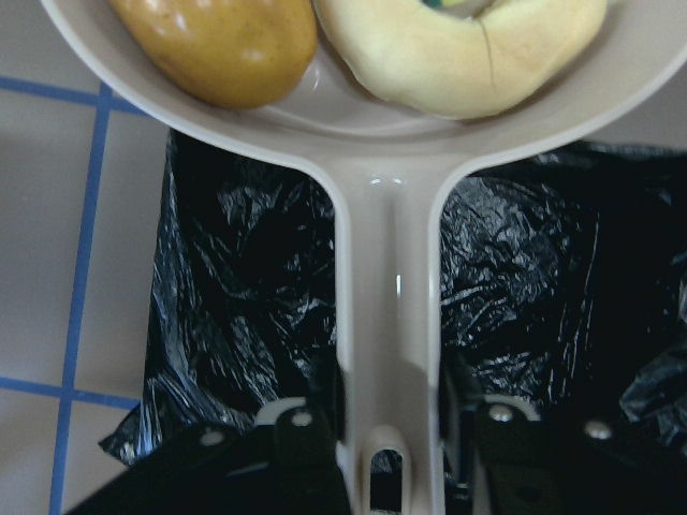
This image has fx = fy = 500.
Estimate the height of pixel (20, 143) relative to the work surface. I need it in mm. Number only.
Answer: 0
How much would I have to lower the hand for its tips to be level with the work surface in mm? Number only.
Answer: 234
